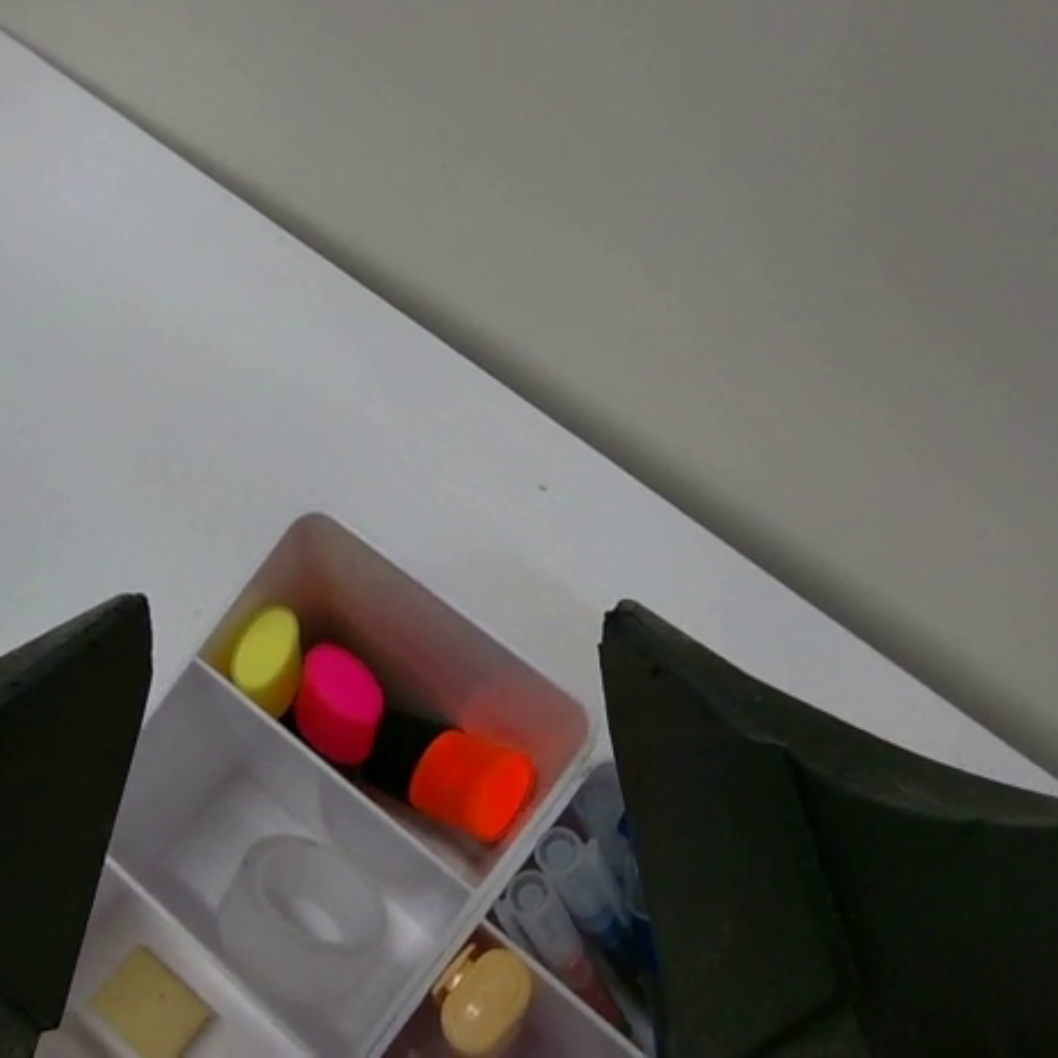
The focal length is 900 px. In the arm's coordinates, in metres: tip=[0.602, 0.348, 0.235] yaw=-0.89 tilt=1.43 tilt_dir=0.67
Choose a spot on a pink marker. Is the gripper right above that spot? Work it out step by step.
Pink marker: pixel (338, 698)
Spot straight below the gripper: (353, 769)
Gap right in the picture: about -0.004 m
Gap up in the picture: about 0.022 m
Picture right, in the arm's axes = (cos(yaw), sin(yaw)) = (cos(-0.89), sin(-0.89)) = (0.629, -0.777)
Picture up, in the arm's axes = (-sin(yaw), cos(yaw)) = (0.777, 0.629)
Move = gap right * picture right + gap up * picture up = -0.004 * (0.629, -0.777) + 0.022 * (0.777, 0.629) = (0.015, 0.017) m
New position = tip + move = (0.602, 0.348) + (0.015, 0.017) = (0.617, 0.365) m
Distance to move = sqrt(0.015^2 + 0.017^2) = 0.023 m
Lined up (within 0.02 m)? 0.023 >= 0.02, so no
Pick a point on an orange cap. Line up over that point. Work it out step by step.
Orange cap: pixel (470, 783)
Spot straight below the gripper: (353, 769)
Gap right in the picture: about 0.034 m
Gap up in the picture: about 0.005 m
Picture right, in the arm's axes = (cos(yaw), sin(yaw)) = (cos(-0.89), sin(-0.89)) = (0.629, -0.777)
Picture up, in the arm's axes = (-sin(yaw), cos(yaw)) = (0.777, 0.629)
Move = gap right * picture right + gap up * picture up = 0.034 * (0.629, -0.777) + 0.005 * (0.777, 0.629) = (0.025, -0.023) m
New position = tip + move = (0.602, 0.348) + (0.025, -0.023) = (0.627, 0.325) m
Distance to move = sqrt(0.025^2 + (-0.023)^2) = 0.034 m
Already lined up (within 0.02 m)? 0.034 >= 0.02, so no
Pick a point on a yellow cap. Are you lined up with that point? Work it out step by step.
Yellow cap: pixel (267, 648)
Spot straight below the gripper: (353, 769)
Gap right in the picture: about -0.024 m
Gap up in the picture: about 0.032 m
Picture right, in the arm's axes = (cos(yaw), sin(yaw)) = (cos(-0.89), sin(-0.89)) = (0.629, -0.777)
Picture up, in the arm's axes = (-sin(yaw), cos(yaw)) = (0.777, 0.629)
Move = gap right * picture right + gap up * picture up = -0.024 * (0.629, -0.777) + 0.032 * (0.777, 0.629) = (0.010, 0.039) m
New position = tip + move = (0.602, 0.348) + (0.010, 0.039) = (0.612, 0.387) m
Distance to move = sqrt(0.010^2 + 0.039^2) = 0.040 m
Lined up (within 0.02 m)? 0.040 >= 0.02, so no
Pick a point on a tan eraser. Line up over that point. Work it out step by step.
Tan eraser: pixel (151, 1011)
Spot straight below the gripper: (353, 769)
Gap right in the picture: about -0.058 m
Gap up in the picture: about -0.049 m
Picture right, in the arm's axes = (cos(yaw), sin(yaw)) = (cos(-0.89), sin(-0.89)) = (0.629, -0.777)
Picture up, in the arm's axes = (-sin(yaw), cos(yaw)) = (0.777, 0.629)
Move = gap right * picture right + gap up * picture up = -0.058 * (0.629, -0.777) + (-0.049) * (0.777, 0.629) = (-0.075, 0.014) m
New position = tip + move = (0.602, 0.348) + (-0.075, 0.014) = (0.527, 0.362) m
Distance to move = sqrt((-0.075)^2 + 0.014^2) = 0.076 m
Already lined up (within 0.02 m)? 0.076 >= 0.02, so no
